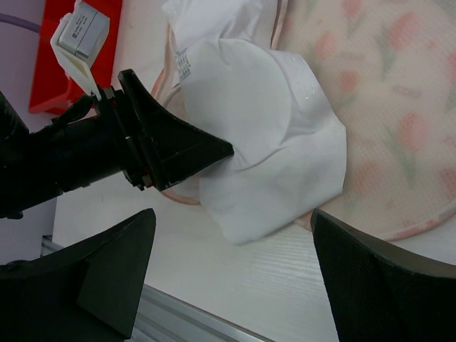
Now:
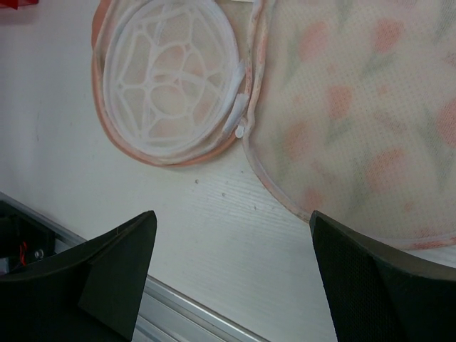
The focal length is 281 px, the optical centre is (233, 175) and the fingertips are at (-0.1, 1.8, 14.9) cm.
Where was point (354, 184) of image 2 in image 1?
[344, 193]
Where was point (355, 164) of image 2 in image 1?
[343, 178]
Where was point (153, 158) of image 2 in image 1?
[190, 199]
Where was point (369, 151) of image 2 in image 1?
[351, 166]
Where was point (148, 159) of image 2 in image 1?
[186, 200]
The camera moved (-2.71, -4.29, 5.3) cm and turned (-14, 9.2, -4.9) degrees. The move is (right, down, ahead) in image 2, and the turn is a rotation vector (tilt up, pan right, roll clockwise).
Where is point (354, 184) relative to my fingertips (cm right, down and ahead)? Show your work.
Same point in image 1: (344, 193)
Lens distortion: small
With the camera's turn undone = (344, 193) rotated by (14, -9.2, 4.9) degrees = (296, 132)
Shift in x = 296 − 354 = -58 px
Pixels from centre = 296 − 233 = 63 px
Depth = (focal length × move right − pixels from centre × move ahead) ÷ shift = (281 × (-2.71) − 63 × 5.3) ÷ (-58) = (-761.51 − 333.9) ÷ (-58) = -1095.41 ÷ (-58) = 18.9 cm
Right of the camera = (x − centre x) × depth ÷ focal length = (354 − 233) × 18.9 ÷ 281 = 8.1 cm
Down from the camera = (y − centre y) × depth ÷ focal length = (184 − 175) × 18.9 ÷ 281 = 0.6 cm
Offset = (right, down, depth) − fingertips = (8.1, 0.6, 18.9) − (-0.1, 1.8, 14.9) = (8.2, -1.2, 4.0) cm
Would the fingertips close on that exact spot? no
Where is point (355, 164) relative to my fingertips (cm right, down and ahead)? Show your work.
Same point in image 1: (343, 178)
Lens distortion: small
With the camera's turn undone = (343, 178) rotated by (14, -9.2, 4.9) degrees = (298, 117)
Shift in x = 298 − 355 = -57 px
Pixels from centre = 298 − 233 = 65 px
Depth = (focal length × move right − pixels from centre × move ahead) ÷ shift = (281 × (-2.71) − 65 × 5.3) ÷ (-57) = (-761.51 − 344.5) ÷ (-57) = -1106.01 ÷ (-57) = 19.4 cm
Right of the camera = (x − centre x) × depth ÷ focal length = (355 − 233) × 19.4 ÷ 281 = 8.4 cm
Down from the camera = (y − centre y) × depth ÷ focal length = (164 − 175) × 19.4 ÷ 281 = -0.8 cm
Offset = (right, down, depth) − fingertips = (8.4, -0.8, 19.4) − (-0.1, 1.8, 14.9) = (8.5, -2.6, 4.5) cm
Would the fingertips close on that exact spot? no
